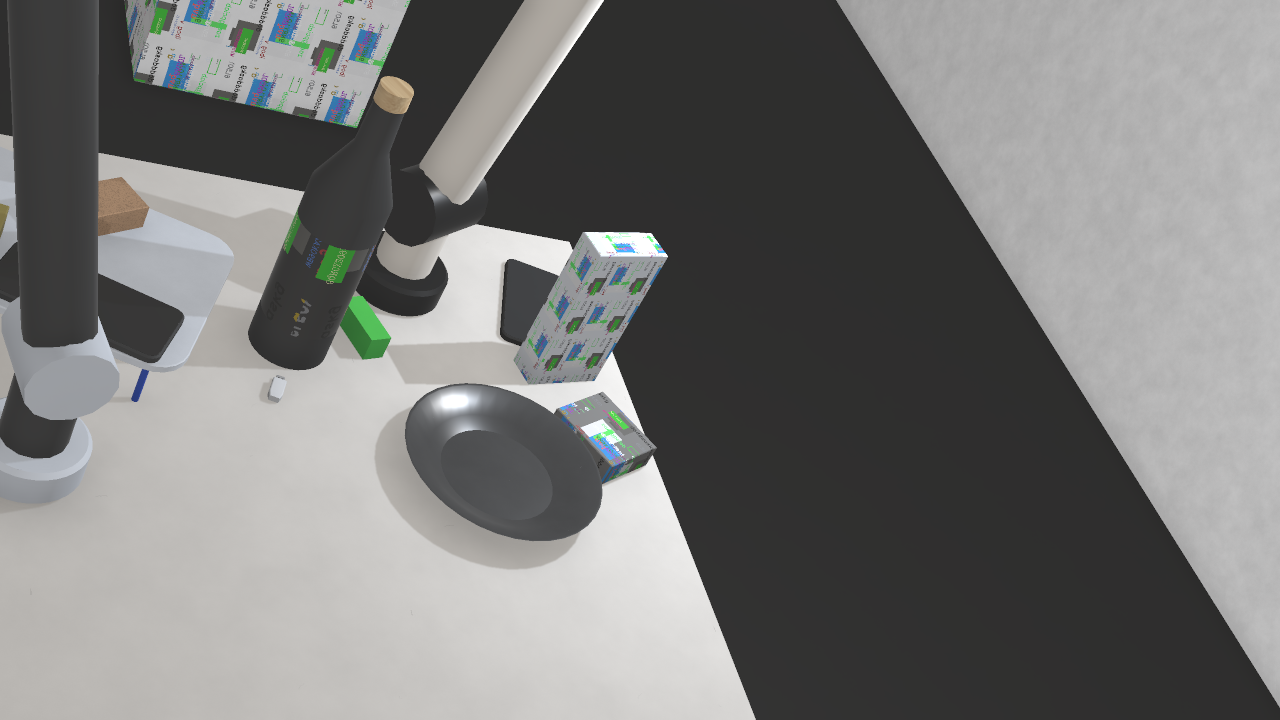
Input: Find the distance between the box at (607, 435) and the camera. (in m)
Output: ~1.58 m
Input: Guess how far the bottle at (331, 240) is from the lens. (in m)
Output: ~1.40 m
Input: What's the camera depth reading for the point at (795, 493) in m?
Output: ~3.23 m
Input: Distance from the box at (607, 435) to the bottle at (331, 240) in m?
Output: ~0.35 m
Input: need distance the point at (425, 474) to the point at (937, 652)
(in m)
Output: ~1.85 m
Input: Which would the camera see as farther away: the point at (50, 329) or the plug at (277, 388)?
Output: the plug at (277, 388)
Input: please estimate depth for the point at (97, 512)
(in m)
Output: ~1.27 m
